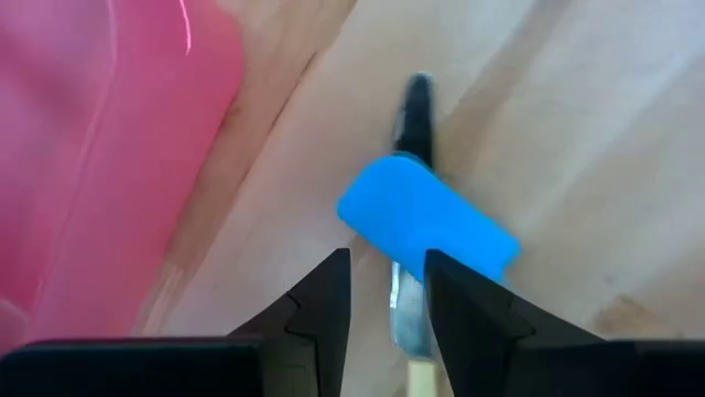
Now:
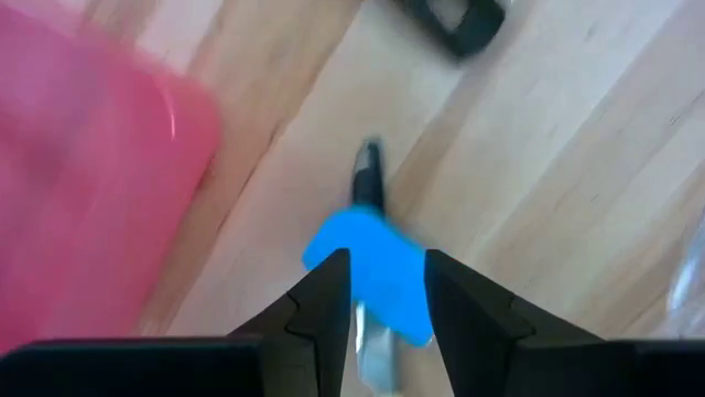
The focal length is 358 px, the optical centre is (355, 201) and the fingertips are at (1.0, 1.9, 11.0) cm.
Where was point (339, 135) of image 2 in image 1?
[382, 71]
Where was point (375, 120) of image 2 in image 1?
[425, 52]
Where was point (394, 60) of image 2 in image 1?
out of view
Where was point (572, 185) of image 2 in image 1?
[663, 139]
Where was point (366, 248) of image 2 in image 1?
[409, 201]
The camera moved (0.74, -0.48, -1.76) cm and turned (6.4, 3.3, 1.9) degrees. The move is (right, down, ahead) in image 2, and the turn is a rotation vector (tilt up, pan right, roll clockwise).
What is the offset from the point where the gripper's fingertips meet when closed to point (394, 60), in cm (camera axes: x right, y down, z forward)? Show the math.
Same point in image 1: out of view, so can't triangulate
Estimated depth ≈ 13.0 cm
Right of the camera = (x - centre x) · depth / focal length = (394 - 355) · 13.0 / 358 = 1.4 cm
Down from the camera = (y - centre y) · depth / focal length = (60 - 201) · 13.0 / 358 = -5.1 cm
From the fingertips = (right, down, depth) - fingertips = (1.4, -5.1, 13.0) - (1.0, 1.9, 11.0) = (0.4, -7.0, 2.0) cm
If I closed now, would that point be between the fingertips? no
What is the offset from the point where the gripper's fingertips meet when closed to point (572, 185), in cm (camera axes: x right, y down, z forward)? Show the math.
Same point in image 1: (663, 139)
Lens distortion: small
With the camera's turn undone = (663, 139) rotated by (-6.4, -3.3, -1.9) degrees = (623, 172)
Parallax in x = 623 - 572 = 51 px
Pixels from centre = 623 - 355 = 268 px
Depth = (focal length · move right - pixels from centre · move ahead) / parallax = (358 · 0.74 - 268 · (-1.76)) / 51 = (264.92 - (-471.68)) / 51 = 736.6 / 51 = 14.4 cm
Right of the camera = (x - centre x) · depth / focal length = (572 - 355) · 14.4 / 358 = 8.7 cm
Down from the camera = (y - centre y) · depth / focal length = (185 - 201) · 14.4 / 358 = -0.6 cm
From the fingertips = (right, down, depth) - fingertips = (8.7, -0.6, 14.4) - (1.0, 1.9, 11.0) = (7.7, -2.5, 3.4) cm
If I closed now, would that point be between the fingertips? no
